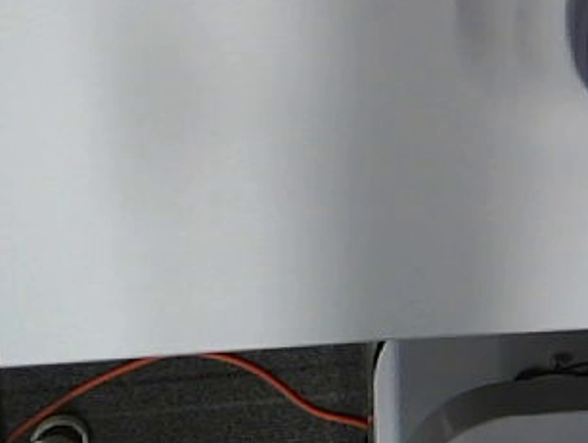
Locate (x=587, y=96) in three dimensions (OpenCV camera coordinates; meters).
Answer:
(0.085, -0.036, 0.267)

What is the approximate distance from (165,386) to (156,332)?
34.13 inches

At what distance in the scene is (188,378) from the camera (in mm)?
1134

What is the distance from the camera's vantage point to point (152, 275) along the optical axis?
28.5cm

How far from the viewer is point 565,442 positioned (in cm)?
47.6

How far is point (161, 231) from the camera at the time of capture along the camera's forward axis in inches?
11.05

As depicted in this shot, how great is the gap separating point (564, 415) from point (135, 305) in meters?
0.273

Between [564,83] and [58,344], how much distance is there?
0.167 meters

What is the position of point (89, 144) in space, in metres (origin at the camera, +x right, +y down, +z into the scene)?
(-0.057, -0.022, 0.273)

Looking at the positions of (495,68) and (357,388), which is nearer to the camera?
(495,68)

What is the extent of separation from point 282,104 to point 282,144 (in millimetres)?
12

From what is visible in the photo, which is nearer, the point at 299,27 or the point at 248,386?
the point at 299,27

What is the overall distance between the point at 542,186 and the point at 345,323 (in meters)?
0.072

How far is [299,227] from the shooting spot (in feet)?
0.919

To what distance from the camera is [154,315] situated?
0.289 m

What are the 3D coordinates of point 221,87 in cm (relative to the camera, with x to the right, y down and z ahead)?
(-2.0, -3.8, 26.8)

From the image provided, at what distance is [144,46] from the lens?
0.265 metres

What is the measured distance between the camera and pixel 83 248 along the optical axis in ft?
0.927

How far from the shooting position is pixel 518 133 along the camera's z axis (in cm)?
27.0

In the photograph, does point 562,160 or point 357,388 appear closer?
point 562,160

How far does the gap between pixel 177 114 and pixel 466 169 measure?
3.34 inches
